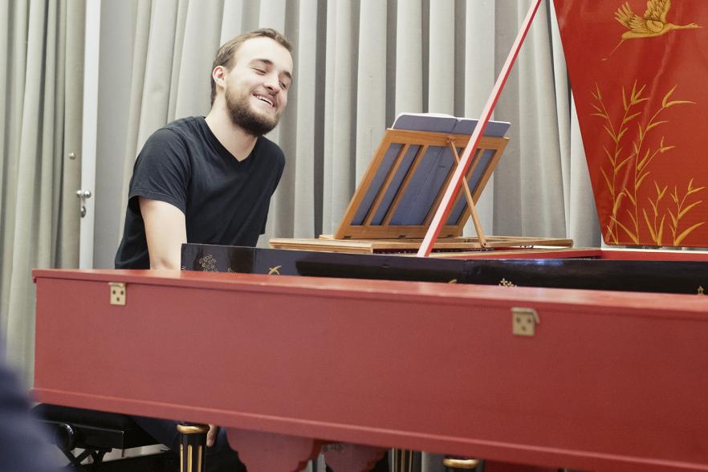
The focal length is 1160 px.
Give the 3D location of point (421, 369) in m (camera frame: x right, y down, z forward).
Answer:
(0.10, 0.19, 1.70)

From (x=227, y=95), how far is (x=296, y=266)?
1014 mm

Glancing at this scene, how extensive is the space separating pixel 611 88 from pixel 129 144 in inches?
85.3

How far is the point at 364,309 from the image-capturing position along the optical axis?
1.73 meters

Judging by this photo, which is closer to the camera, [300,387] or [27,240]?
[300,387]

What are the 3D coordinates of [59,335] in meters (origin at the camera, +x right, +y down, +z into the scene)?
(-0.52, 0.17, 2.05)

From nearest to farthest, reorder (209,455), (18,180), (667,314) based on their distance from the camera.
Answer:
(667,314), (209,455), (18,180)

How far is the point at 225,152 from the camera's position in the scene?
2.97 meters

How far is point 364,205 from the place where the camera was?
2450mm

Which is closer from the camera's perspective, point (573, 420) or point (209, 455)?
point (573, 420)

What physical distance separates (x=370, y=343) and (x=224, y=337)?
264mm

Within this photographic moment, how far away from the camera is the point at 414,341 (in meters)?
1.71

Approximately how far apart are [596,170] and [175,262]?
3.18 ft

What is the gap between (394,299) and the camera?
171cm

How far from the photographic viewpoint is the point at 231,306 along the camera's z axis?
72.6 inches

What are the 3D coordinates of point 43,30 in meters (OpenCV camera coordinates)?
(-1.03, -0.68, 3.83)

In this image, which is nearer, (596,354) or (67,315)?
(596,354)

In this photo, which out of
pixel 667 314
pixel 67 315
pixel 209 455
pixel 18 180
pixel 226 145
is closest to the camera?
pixel 667 314

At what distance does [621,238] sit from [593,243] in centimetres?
94

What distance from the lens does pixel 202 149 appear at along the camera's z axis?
2910 millimetres

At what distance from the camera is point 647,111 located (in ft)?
7.31

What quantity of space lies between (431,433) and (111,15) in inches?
116

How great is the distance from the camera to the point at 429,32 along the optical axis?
139 inches
